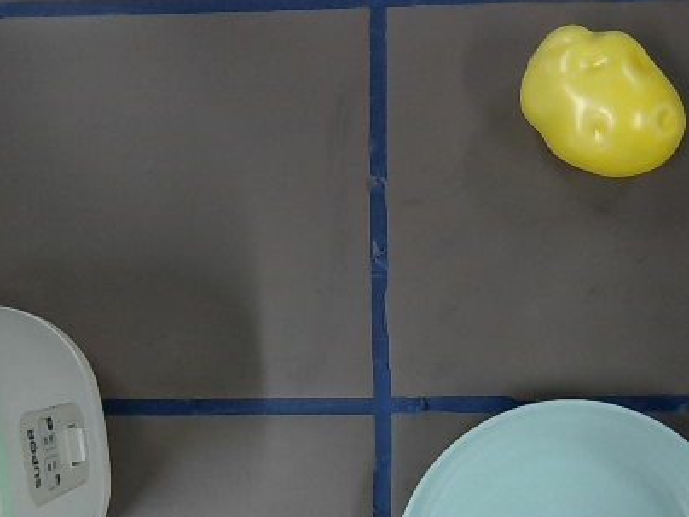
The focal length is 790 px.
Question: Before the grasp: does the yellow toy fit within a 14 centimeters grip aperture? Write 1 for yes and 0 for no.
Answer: 1

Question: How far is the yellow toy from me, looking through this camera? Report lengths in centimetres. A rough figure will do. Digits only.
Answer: 42

